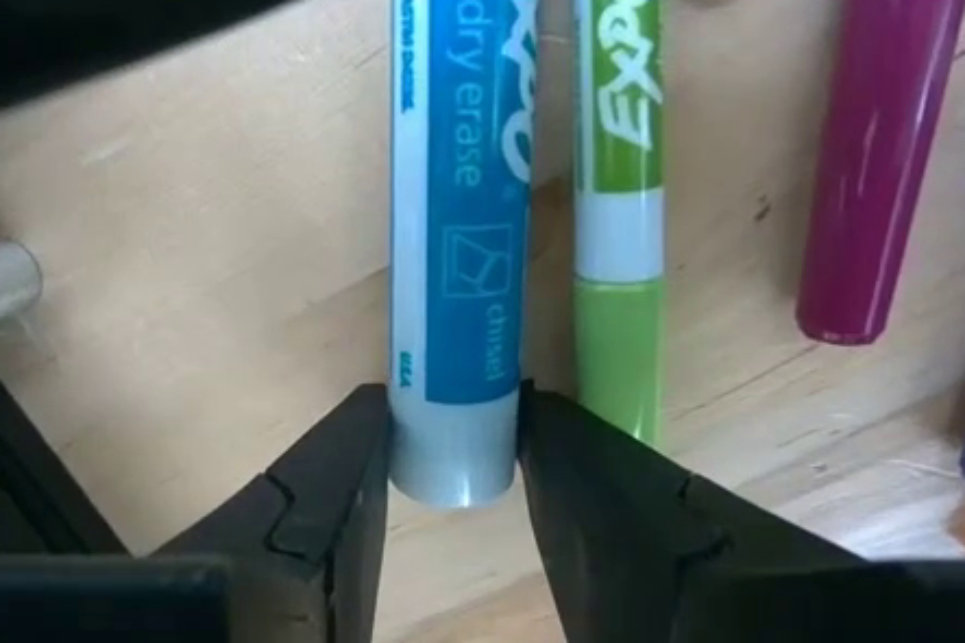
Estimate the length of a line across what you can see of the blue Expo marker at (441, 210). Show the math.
Actual span ≈ 1.7 cm
Opposite edges: (391, 210), (528, 211)
Apparent span = √((528 - 391)² + (211 - 210)²) = 137 px
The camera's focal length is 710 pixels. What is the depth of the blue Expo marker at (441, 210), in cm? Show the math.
Depth = focal length × actual span / apparent span = 710 × 1.7 / 137 = 8.8 cm
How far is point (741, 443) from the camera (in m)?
0.104
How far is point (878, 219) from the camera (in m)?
0.084
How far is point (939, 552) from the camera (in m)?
0.104
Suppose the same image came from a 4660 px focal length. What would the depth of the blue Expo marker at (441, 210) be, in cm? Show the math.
Depth = focal length × actual span / apparent span = 4660 × 1.7 / 137 = 57.8 cm
